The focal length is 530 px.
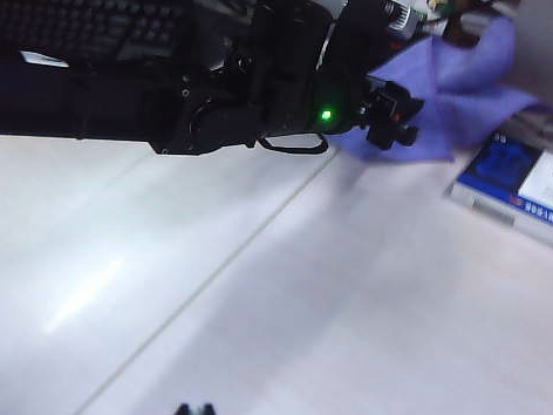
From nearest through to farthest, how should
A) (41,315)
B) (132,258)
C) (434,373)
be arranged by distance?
(434,373), (41,315), (132,258)

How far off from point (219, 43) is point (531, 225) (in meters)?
0.444

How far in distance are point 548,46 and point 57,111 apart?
46.7 centimetres

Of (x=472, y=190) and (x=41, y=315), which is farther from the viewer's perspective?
(x=472, y=190)

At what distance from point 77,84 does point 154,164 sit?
262 mm

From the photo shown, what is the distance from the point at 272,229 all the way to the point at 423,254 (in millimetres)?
143

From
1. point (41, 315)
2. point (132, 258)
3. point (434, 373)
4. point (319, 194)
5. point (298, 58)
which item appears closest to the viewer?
point (298, 58)

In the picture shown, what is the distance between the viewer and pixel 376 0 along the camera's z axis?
1.532 ft

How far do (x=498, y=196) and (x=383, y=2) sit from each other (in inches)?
8.32

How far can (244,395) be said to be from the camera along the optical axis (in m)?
0.417

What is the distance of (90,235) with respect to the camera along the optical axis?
0.520 m

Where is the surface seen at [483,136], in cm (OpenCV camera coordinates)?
(21.2, -7.3, 56.3)

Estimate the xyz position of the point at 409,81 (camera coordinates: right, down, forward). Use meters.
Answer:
(0.145, -0.138, 0.593)

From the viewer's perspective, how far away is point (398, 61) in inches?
24.38

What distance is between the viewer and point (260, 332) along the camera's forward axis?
0.451 m

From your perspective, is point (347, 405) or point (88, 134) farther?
point (347, 405)

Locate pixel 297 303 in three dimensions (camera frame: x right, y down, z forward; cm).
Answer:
(1.8, 8.4, 47.0)

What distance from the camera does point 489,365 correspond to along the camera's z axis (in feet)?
1.427

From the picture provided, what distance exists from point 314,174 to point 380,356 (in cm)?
21.1

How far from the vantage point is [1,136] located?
0.614 metres

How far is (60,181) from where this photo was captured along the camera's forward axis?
568 mm

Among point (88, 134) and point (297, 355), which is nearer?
point (88, 134)

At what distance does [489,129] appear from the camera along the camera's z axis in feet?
1.798
